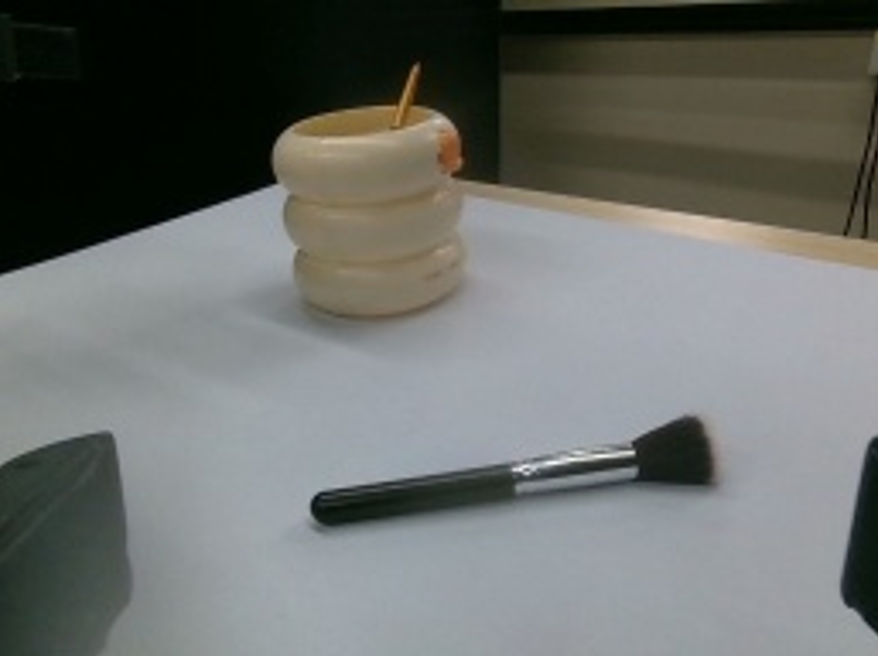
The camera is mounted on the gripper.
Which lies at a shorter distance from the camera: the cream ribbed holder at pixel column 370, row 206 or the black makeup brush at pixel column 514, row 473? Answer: The black makeup brush, it seems.
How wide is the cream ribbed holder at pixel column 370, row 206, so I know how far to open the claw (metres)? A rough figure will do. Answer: Around 0.09 metres, I'd say.
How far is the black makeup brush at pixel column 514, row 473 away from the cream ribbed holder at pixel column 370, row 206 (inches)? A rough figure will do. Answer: They're about 7 inches apart.
